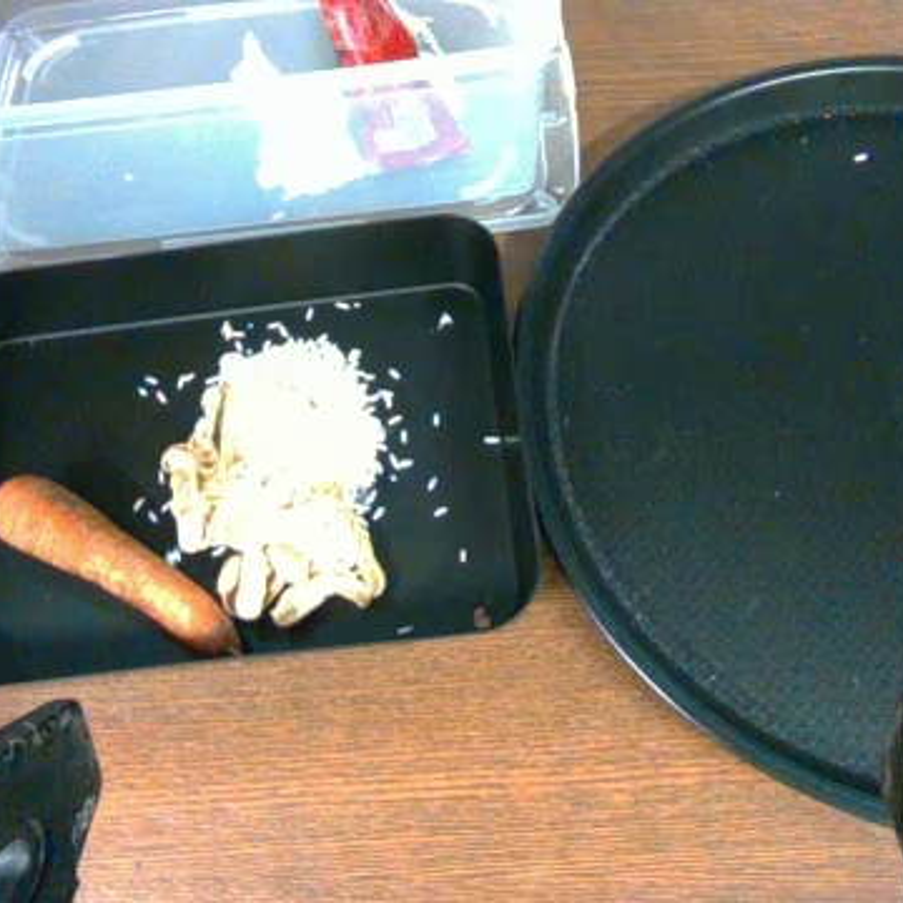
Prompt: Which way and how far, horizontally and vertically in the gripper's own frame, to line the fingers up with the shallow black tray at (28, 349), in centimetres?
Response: left 22.7 cm and down 5.5 cm

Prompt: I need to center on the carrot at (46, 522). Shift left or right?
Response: left

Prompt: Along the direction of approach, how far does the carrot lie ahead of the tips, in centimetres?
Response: 21.0 cm

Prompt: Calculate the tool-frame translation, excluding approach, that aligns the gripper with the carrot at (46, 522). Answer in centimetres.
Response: left 18.2 cm and down 9.7 cm

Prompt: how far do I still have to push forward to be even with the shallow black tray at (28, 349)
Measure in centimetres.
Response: 30.3 cm

